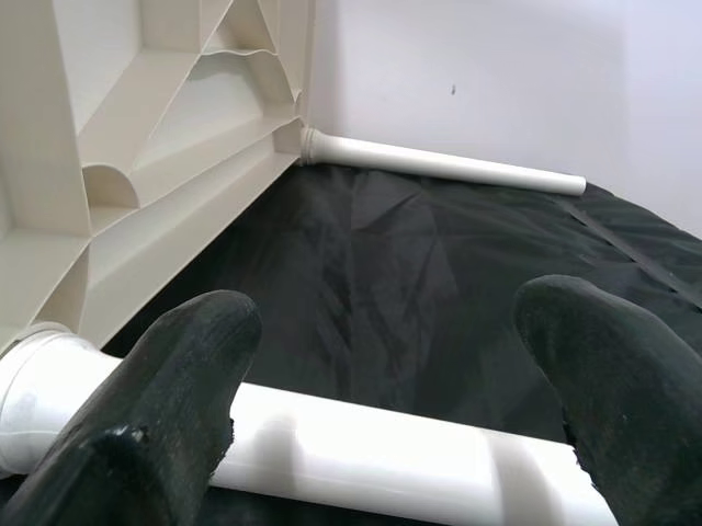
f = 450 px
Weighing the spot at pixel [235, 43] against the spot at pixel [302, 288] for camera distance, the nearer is the spot at pixel [302, 288].
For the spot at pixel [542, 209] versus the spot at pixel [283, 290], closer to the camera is the spot at pixel [283, 290].
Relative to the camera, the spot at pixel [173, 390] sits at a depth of 6.3 centimeters.
